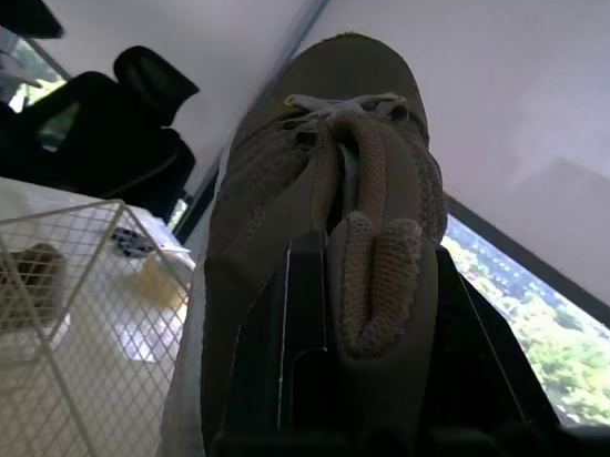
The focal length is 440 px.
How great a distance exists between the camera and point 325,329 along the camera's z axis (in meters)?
0.062

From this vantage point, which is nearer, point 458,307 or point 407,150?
point 458,307

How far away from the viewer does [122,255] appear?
0.729 metres

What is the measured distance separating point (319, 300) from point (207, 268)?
5.6 cm

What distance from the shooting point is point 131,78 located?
1.102 metres

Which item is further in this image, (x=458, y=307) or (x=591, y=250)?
(x=591, y=250)

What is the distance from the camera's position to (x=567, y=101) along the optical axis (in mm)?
803

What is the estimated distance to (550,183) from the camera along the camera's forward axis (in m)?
0.820

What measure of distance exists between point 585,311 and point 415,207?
907 mm

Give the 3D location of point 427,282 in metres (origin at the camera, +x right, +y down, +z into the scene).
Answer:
(0.020, 0.009, 0.069)

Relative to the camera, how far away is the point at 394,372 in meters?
0.064

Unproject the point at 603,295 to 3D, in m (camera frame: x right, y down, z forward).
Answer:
(0.558, 0.125, 0.783)

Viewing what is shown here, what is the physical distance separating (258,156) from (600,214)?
2.809 feet

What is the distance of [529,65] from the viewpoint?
82.8 centimetres

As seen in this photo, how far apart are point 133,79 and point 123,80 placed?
0.032 meters

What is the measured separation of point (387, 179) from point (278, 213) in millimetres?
30

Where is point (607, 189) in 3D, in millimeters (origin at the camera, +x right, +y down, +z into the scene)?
(560, -73, 780)

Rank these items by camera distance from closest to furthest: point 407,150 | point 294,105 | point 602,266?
point 407,150, point 294,105, point 602,266

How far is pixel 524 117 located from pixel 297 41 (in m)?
0.540

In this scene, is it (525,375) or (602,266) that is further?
(602,266)

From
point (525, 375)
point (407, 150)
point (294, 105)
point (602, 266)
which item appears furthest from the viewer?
point (602, 266)

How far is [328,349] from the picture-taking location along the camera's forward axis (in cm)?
6.0

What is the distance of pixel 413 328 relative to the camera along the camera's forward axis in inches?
2.57
